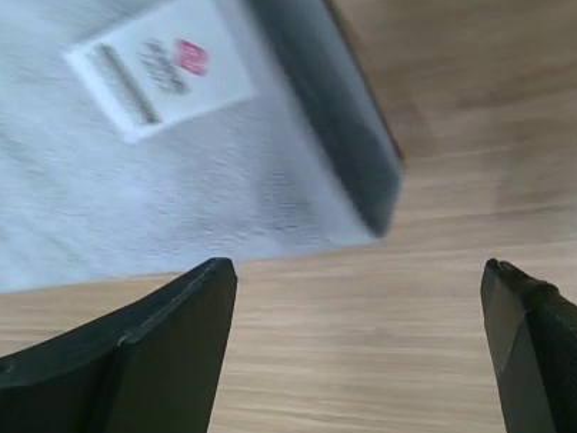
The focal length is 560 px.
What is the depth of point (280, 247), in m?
0.201
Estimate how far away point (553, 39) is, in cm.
12.7
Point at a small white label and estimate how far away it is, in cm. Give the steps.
Pixel: (166, 67)
Edges: (135, 19), (184, 119)
Size in the image = sqrt((184 - 135)^2 + (119 - 19)^2) = 111 px
Physical size: about 3.2 cm
Depth = focal length * physical size / size in the image = 560 * 3.2 / 111 = 16.1 cm
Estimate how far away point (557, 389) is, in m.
0.094
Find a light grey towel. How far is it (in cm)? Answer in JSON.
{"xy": [29, 192], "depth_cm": 23.0}
